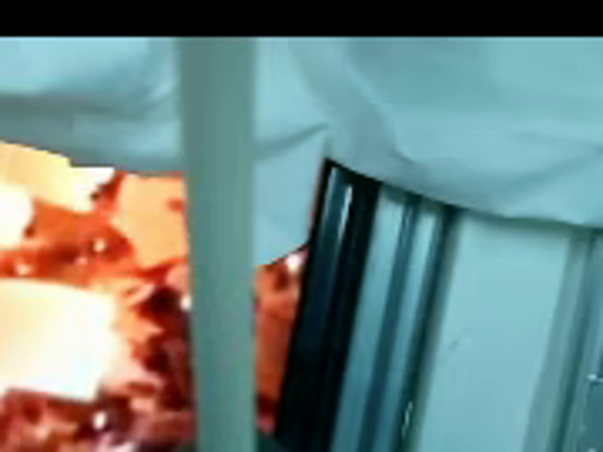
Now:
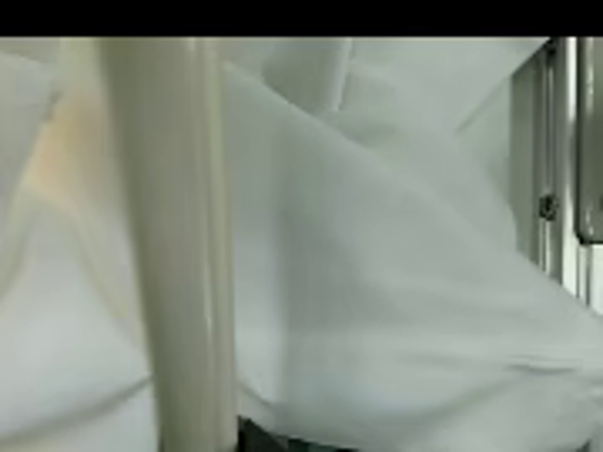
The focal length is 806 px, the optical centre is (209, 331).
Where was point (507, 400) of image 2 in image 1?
[580, 175]
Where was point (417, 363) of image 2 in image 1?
[514, 140]
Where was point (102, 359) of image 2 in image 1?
[285, 111]
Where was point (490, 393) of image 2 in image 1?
[568, 168]
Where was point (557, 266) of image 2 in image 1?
out of view
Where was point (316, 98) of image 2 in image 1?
out of view
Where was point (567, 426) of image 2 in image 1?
out of view
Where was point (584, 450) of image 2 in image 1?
out of view
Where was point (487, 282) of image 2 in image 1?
[579, 83]
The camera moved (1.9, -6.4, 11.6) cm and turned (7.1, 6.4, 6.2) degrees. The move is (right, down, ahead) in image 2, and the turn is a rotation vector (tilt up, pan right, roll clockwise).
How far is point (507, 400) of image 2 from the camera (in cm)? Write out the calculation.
In image 1: (580, 175)
Lens distortion: small
Without the rotation = (580, 175) rotated by (-7.1, -6.4, -6.2) degrees = (458, 249)
Shift in y = 249 - 400 = -151 px
Pixels from centre = 249 - 331 = -82 px
Depth = (focal length * move down - pixels from centre * move ahead) / shift = (806 * (-6.4) - (-82) * 11.6) / (-151) = (-5158.4 - (-951.2)) / (-151) = -4207.2 / (-151) = 27.9 cm
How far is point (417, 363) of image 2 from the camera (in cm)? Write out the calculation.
In image 1: (514, 140)
Lens distortion: small
Without the rotation = (514, 140) rotated by (-7.1, -6.4, -6.2) degrees = (394, 222)
Shift in y = 222 - 363 = -141 px
Pixels from centre = 222 - 331 = -109 px
Depth = (focal length * move down - pixels from centre * move ahead) / shift = (806 * (-6.4) - (-109) * 11.6) / (-141) = (-5158.4 - (-1264.4)) / (-141) = -3894 / (-141) = 27.6 cm
